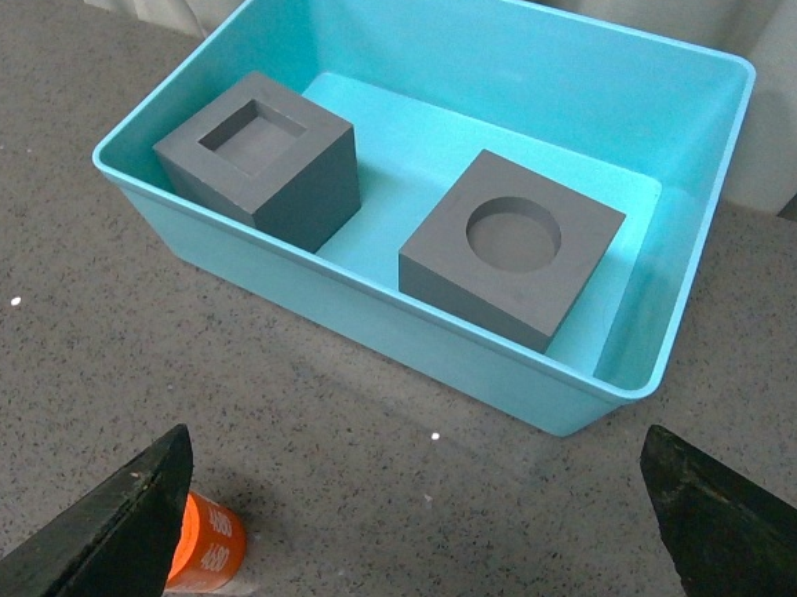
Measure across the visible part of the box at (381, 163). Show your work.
Actual span ~ 31.9 cm
Endpoints: (152, 93), (698, 261)
Span in the image = sqrt((698 - 152)**2 + (261 - 93)**2) = 571 px
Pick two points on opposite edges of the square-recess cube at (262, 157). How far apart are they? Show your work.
Actual span ~ 12.4 cm
Endpoints: (191, 118), (356, 209)
Span in the image = sqrt((356 - 191)**2 + (209 - 118)**2) = 188 px
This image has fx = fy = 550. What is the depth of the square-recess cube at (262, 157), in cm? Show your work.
Depth = focal length * actual span / span in the image = 550 * 12.4 / 188 = 36.3 cm
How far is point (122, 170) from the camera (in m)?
0.332
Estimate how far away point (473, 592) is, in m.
0.286
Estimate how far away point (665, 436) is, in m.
0.095
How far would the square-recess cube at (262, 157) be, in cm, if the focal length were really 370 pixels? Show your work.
Depth = focal length * actual span / span in the image = 370 * 12.4 / 188 = 24.4 cm
